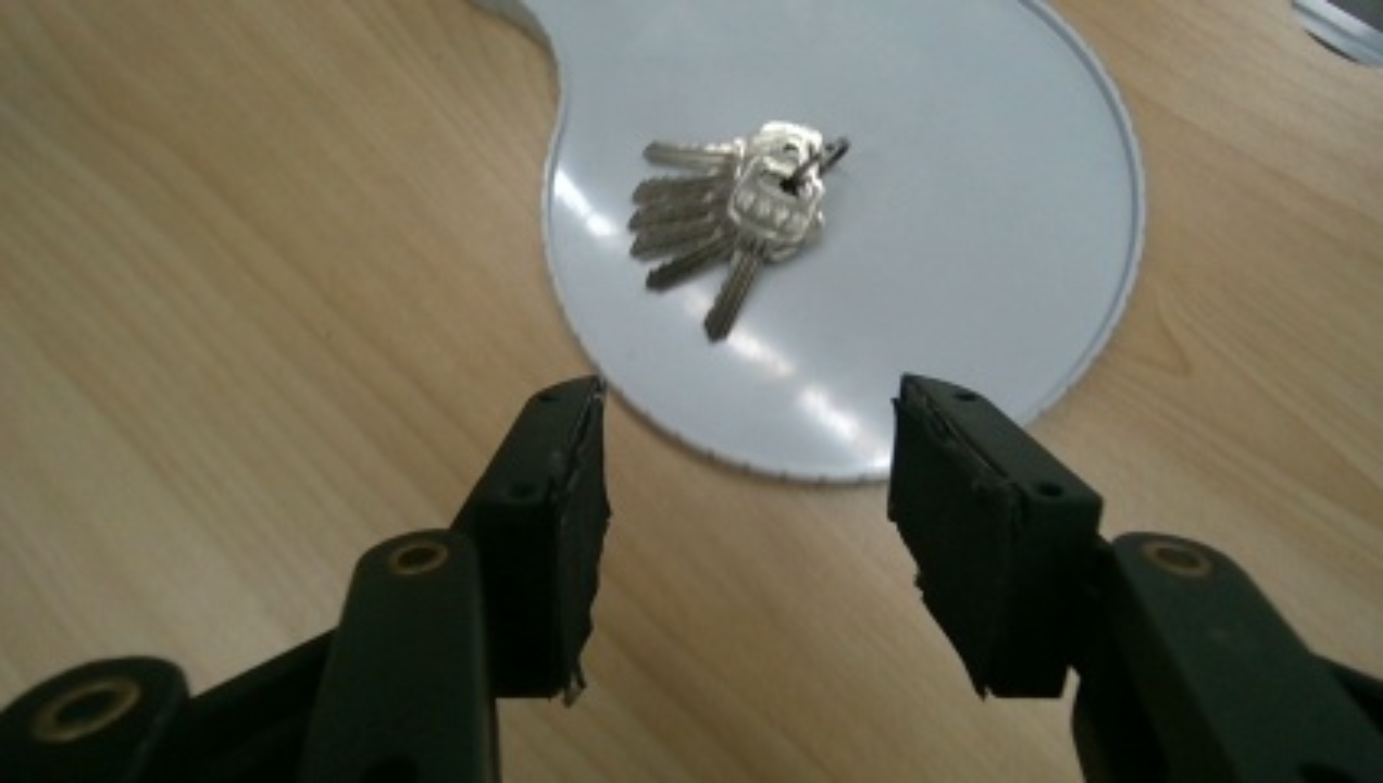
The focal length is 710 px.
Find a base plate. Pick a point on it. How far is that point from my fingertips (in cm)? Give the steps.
Where the fingertips would meet: at (745, 445), depth ≈ 11.2 cm
Base plate: at (983, 213), depth ≈ 20.0 cm
Forward = object depth - fingertip depth = 20.0 - 11.2 = 8.8 cm
Right of the fingertips ≈ 7.4 cm
Down from the fingertips ≈ -5.9 cm
Distance = √(forward² + right² + down²) = √(8.8² + 7.4² + (-5.9)²) = 12.9 cm
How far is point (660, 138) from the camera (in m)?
0.21
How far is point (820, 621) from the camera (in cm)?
19.0
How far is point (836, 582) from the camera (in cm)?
19.1
